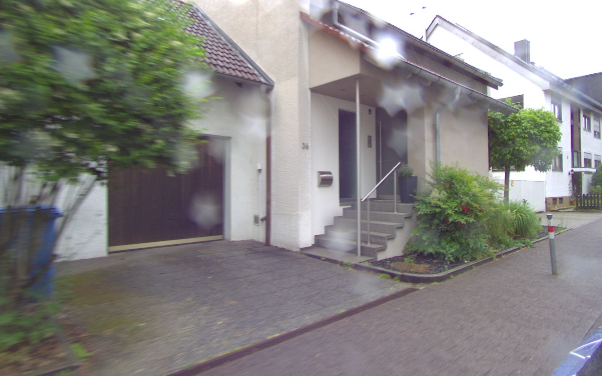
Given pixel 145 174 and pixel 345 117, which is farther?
pixel 345 117

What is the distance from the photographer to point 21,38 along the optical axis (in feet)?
7.34

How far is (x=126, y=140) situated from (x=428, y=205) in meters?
5.54

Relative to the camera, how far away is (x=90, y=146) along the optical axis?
8.37 feet

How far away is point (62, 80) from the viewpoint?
8.08 feet

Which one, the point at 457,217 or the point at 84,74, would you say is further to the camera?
the point at 457,217

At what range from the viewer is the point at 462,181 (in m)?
6.76

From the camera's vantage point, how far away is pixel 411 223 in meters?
7.29

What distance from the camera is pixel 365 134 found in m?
8.76

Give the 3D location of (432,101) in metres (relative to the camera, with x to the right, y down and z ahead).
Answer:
(2.97, -1.87, 7.99)

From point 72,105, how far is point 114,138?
1.24 ft

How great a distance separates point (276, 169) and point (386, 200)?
2592 mm

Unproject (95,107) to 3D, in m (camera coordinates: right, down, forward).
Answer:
(-1.46, -0.55, 2.49)

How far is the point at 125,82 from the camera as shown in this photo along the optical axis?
2.61 m

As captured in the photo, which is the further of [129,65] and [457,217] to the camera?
[457,217]

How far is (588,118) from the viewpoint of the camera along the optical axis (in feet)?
78.1

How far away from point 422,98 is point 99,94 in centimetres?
681

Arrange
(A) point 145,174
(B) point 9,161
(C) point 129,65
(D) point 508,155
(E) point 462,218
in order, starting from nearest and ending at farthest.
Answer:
(B) point 9,161
(C) point 129,65
(E) point 462,218
(A) point 145,174
(D) point 508,155

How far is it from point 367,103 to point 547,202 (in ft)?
49.2

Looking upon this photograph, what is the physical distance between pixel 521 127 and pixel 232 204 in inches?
334

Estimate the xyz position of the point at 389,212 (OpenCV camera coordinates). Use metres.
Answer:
(1.82, 0.48, 7.31)

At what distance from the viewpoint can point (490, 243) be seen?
8.07 meters

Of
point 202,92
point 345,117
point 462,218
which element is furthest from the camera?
point 345,117
